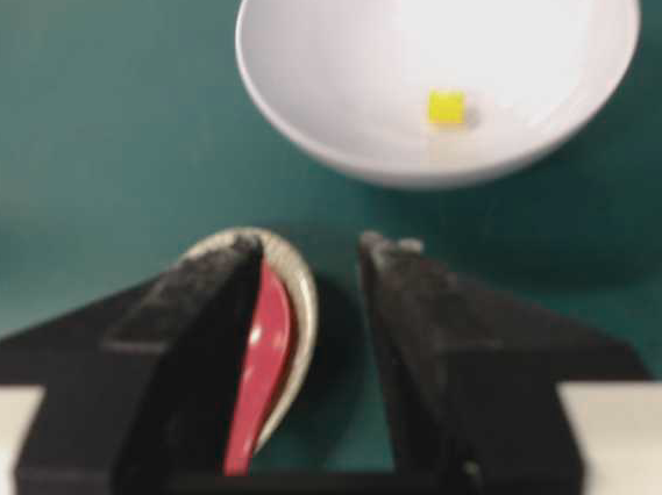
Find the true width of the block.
0.6 inches

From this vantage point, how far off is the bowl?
12.8 inches

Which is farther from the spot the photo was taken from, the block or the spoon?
the block

